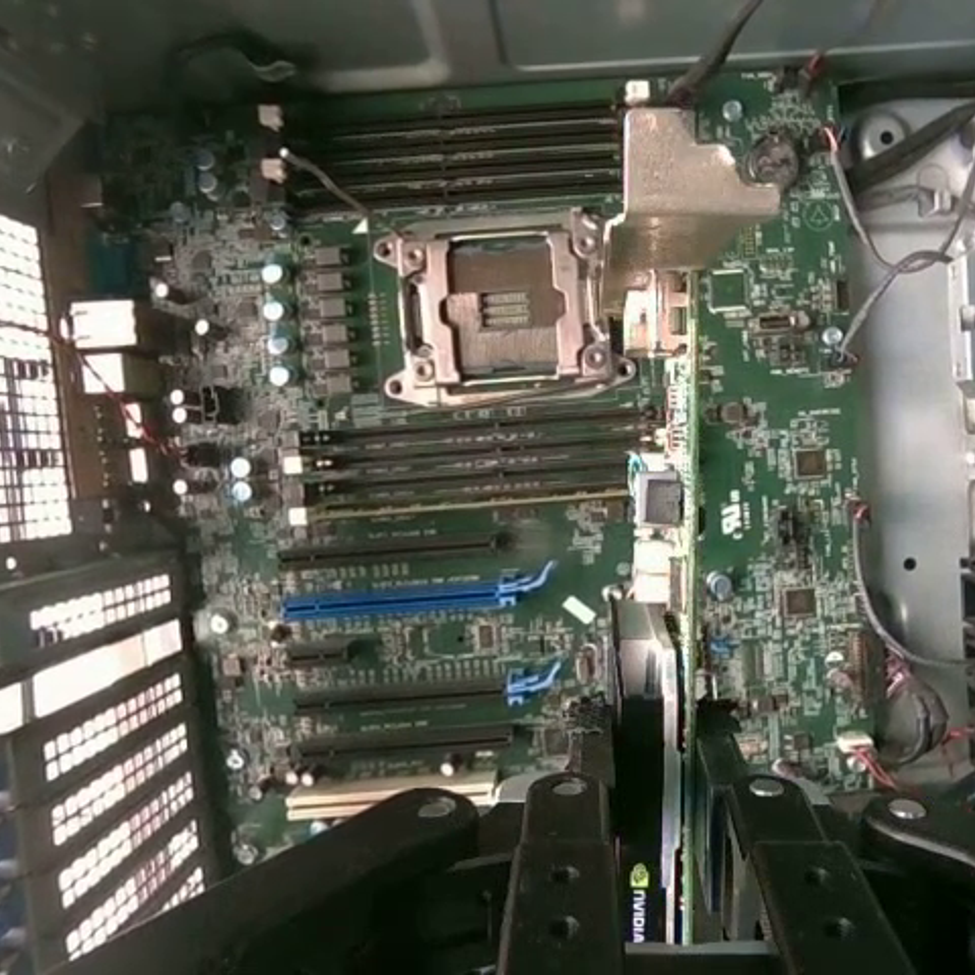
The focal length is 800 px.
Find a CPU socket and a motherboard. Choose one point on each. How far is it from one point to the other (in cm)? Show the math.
CPU socket: at (498, 289), depth ≈ 32.6 cm
Motherboard: at (443, 462), depth ≈ 32.9 cm
Offset across the image ≈ 7.4 cm
Depth offset = 32.9 - 32.6 = 0.3 cm
Straight-line distance = √(offset across the image² + depth offset²) = √(7.4² + 0.3²) = 7.4 cm
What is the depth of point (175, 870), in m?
0.31
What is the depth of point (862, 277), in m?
0.34
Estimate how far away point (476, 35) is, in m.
0.29
